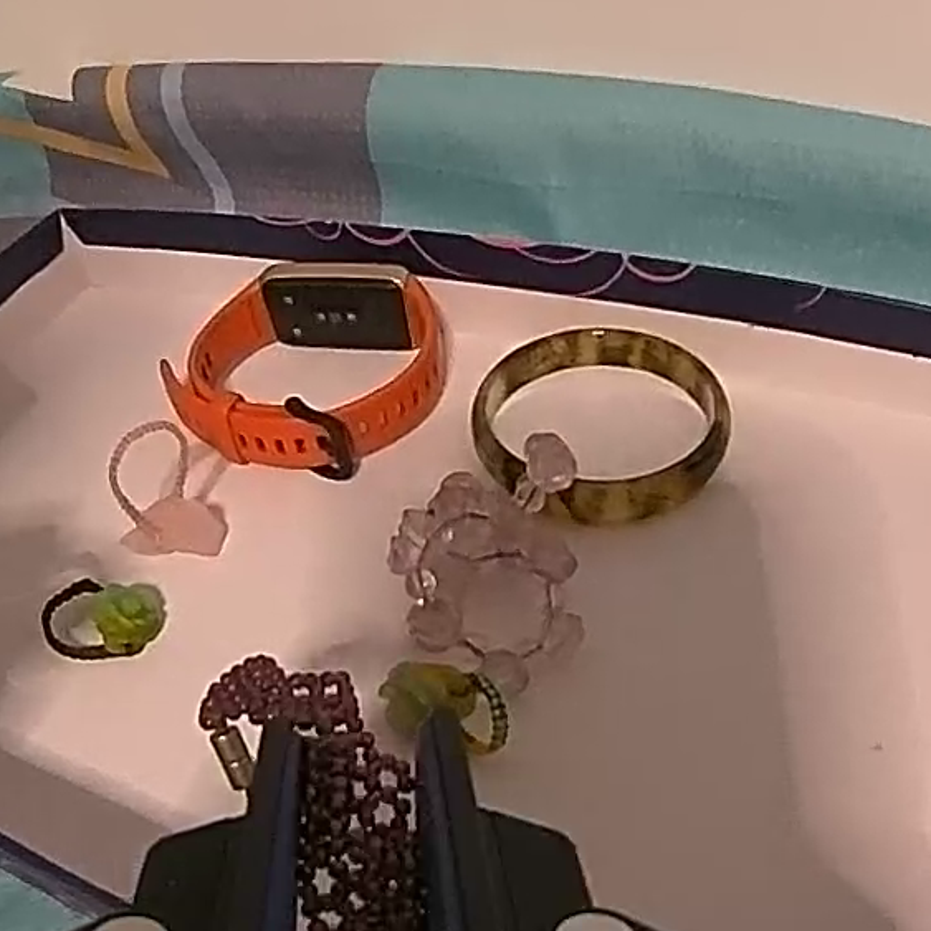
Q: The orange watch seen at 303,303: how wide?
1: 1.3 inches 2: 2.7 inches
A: 2
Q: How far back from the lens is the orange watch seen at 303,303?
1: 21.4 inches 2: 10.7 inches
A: 2
